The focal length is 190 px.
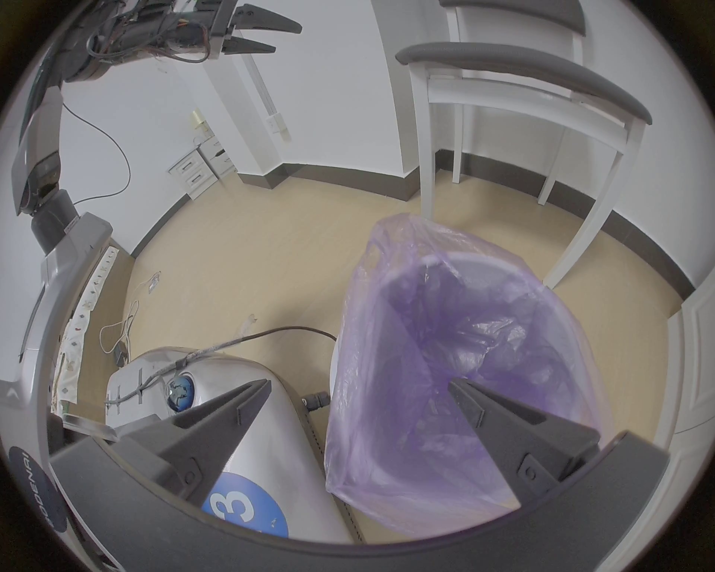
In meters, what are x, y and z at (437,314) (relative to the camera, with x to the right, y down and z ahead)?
(0.098, 0.034, 0.223)

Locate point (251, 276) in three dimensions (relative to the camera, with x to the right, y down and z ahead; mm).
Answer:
(-372, -35, 627)

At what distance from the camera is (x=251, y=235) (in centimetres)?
77.4

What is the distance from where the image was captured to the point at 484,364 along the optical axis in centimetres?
21.4

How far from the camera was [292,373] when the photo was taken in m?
0.410

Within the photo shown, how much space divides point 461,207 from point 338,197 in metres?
0.472

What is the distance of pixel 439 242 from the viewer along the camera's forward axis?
0.653 feet

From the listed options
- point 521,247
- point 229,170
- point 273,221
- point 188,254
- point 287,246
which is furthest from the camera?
point 229,170

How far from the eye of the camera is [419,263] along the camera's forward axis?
19.2 cm

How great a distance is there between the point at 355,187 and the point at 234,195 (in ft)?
3.323

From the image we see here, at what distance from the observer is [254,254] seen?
0.688 metres

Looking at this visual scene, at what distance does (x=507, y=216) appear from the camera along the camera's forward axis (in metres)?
0.494

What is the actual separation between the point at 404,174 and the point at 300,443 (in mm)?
686

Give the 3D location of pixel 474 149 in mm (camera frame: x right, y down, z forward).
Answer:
(435, -506, 550)

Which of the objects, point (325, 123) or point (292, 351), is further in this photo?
point (325, 123)

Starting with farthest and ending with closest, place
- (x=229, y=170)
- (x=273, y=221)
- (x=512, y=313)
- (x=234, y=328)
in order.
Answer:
(x=229, y=170) > (x=273, y=221) > (x=234, y=328) > (x=512, y=313)

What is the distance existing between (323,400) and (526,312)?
0.301 meters

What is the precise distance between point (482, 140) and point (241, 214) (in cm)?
117.2

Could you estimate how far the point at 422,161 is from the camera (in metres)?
0.315

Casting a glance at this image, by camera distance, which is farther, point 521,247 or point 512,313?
point 521,247

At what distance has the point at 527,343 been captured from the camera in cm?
15.2

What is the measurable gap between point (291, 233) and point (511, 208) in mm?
794

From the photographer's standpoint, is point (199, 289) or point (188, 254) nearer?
point (199, 289)
